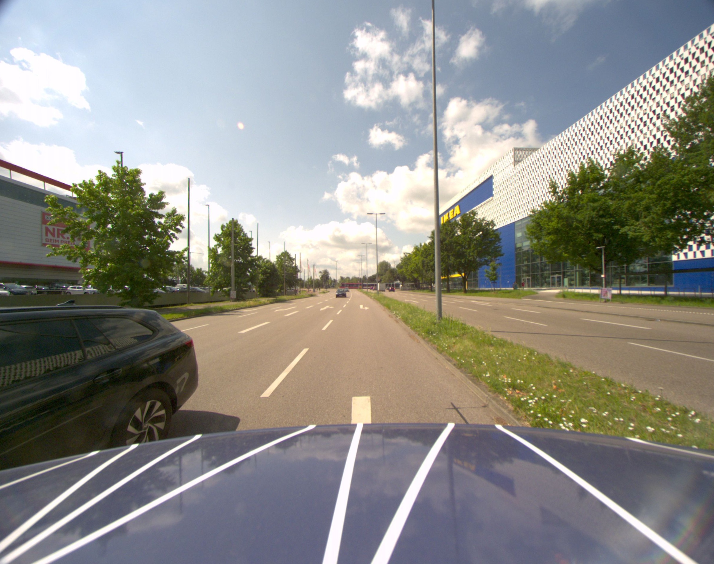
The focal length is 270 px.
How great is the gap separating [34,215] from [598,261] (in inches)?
4175

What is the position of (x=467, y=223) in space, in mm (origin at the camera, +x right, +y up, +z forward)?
(19190, 10156, 47131)

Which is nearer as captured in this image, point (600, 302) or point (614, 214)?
point (600, 302)

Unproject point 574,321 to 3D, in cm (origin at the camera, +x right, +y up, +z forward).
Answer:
(1024, -187, 1255)

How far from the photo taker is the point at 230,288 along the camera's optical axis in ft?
115

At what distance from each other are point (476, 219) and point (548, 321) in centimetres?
4234

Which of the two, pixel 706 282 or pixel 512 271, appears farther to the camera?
pixel 512 271

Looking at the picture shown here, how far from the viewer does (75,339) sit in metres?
2.19

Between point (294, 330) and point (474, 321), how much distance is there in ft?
26.1

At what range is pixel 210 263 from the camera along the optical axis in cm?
3510

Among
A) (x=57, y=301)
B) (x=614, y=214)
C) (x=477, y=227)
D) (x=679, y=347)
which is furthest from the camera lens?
(x=477, y=227)

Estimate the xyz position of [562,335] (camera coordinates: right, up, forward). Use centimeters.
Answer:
(675, -176, 875)

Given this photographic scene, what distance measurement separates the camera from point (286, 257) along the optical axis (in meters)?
60.7

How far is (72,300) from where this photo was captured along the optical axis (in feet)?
64.9

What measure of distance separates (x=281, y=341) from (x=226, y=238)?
3046cm

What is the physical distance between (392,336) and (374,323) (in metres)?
3.42

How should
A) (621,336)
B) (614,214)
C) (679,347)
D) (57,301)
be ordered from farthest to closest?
(614,214), (57,301), (621,336), (679,347)

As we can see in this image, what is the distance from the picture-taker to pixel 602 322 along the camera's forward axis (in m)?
12.2

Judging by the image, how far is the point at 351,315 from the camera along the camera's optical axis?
15462 millimetres

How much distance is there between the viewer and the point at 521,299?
29338 mm

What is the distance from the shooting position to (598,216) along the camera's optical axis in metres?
24.2

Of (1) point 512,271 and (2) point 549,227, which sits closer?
(2) point 549,227

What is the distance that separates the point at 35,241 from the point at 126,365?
94.8 metres
